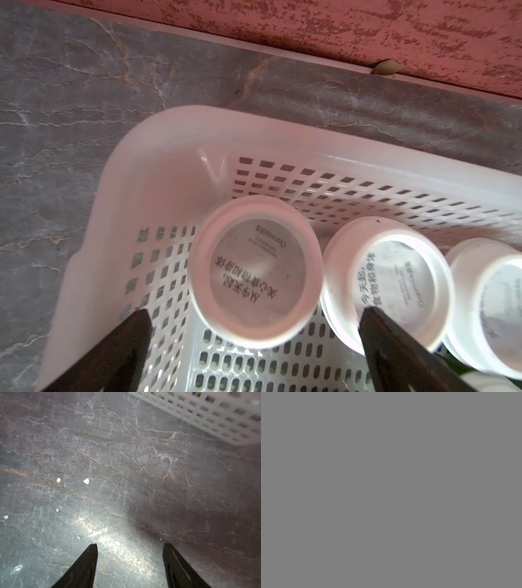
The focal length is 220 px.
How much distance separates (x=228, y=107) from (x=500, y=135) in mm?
287

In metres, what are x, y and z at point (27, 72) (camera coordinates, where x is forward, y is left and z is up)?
(0.176, 0.193, 0.096)

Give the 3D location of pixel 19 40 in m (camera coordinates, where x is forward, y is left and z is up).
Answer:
(0.177, 0.201, 0.121)

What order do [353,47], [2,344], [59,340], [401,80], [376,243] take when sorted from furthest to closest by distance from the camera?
[401,80], [353,47], [2,344], [376,243], [59,340]

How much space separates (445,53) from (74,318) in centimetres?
33.6

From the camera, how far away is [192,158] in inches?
3.76

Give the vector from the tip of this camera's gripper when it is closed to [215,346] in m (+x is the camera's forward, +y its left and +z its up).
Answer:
(0.081, 0.035, -0.063)

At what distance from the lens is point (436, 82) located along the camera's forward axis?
24.8 centimetres

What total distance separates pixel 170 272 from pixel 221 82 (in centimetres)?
15.7

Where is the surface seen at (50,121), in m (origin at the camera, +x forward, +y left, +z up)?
(0.176, 0.173, 0.057)

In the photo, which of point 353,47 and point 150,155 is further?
point 353,47

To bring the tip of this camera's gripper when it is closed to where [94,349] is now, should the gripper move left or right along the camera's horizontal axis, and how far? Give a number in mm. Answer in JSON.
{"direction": "left", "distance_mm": 51}

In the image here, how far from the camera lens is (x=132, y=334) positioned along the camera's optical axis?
0.266ft

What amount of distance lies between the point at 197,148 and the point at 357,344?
0.12 m

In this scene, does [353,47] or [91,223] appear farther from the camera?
[353,47]

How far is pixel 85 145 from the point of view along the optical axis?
0.18 meters

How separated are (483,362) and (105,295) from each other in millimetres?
196

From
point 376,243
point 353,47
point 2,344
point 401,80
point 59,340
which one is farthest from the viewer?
point 401,80

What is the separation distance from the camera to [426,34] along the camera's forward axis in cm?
20.1

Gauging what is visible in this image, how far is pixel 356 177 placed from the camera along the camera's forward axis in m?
0.10

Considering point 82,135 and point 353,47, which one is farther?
point 353,47

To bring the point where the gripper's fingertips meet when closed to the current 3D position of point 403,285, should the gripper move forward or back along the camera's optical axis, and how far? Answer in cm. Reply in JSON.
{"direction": "forward", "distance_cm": 2.9}

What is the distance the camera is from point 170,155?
0.09m

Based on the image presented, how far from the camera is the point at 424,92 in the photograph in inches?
9.03

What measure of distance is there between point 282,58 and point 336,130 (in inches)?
3.25

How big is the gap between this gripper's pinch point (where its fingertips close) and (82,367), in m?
0.06

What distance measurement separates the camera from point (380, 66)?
0.24 meters
